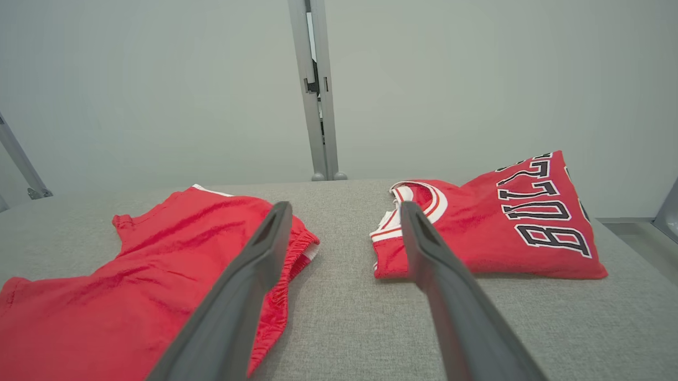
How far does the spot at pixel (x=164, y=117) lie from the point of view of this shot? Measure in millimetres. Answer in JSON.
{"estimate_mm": 719}
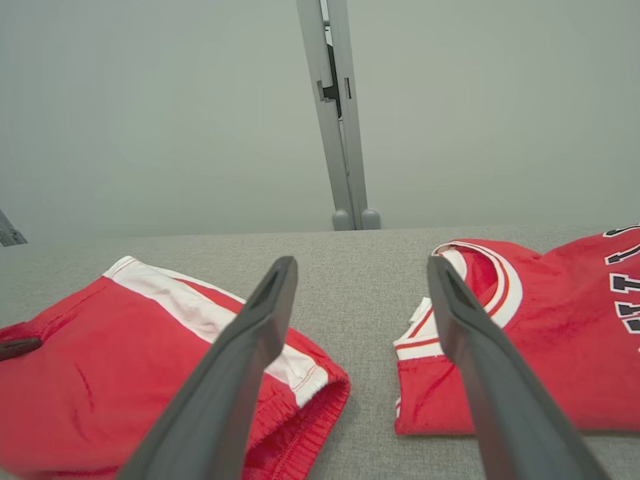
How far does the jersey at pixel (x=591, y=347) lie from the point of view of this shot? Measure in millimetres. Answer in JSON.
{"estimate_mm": 177}
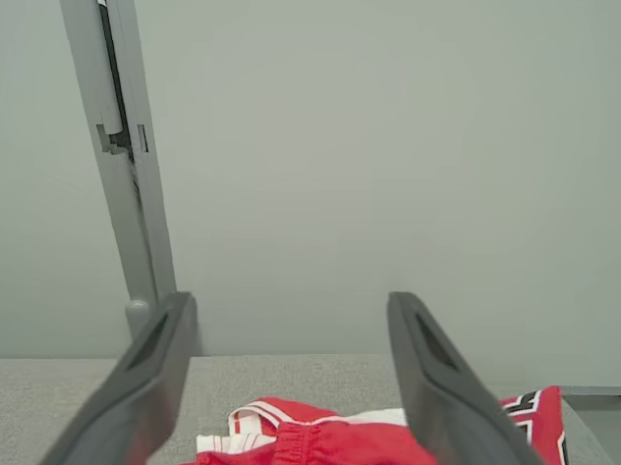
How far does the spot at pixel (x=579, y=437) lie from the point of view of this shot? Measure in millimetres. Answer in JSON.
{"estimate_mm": 360}
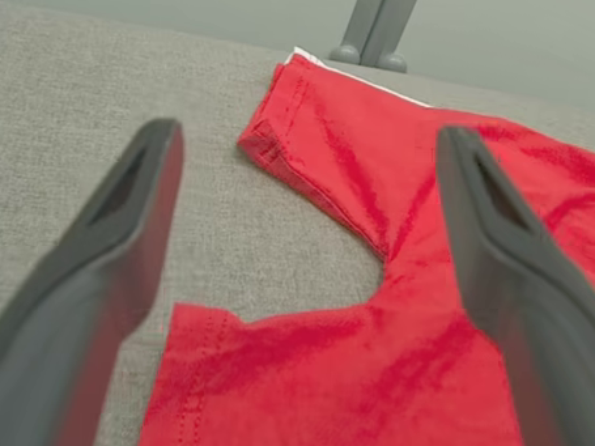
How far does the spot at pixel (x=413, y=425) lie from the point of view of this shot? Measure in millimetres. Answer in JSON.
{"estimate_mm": 226}
